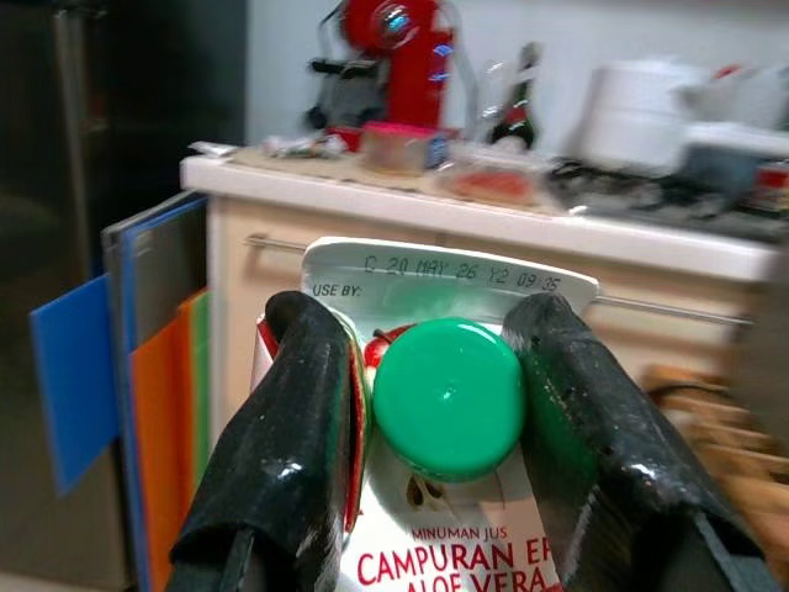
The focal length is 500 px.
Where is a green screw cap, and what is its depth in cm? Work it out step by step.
Pixel: (446, 397)
Edge pixels: (448, 318), (448, 481)
Span in the image = 481 - 318 = 163 px
True span ≈ 2.8 cm
Depth = focal length * true span / span in the image = 500 * 2.8 / 163 = 8.6 cm
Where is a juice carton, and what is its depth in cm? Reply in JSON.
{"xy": [450, 371], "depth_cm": 8.5}
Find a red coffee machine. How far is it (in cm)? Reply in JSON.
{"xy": [395, 56], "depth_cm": 85.9}
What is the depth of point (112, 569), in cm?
84.7
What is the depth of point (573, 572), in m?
0.067
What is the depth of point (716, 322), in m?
0.590
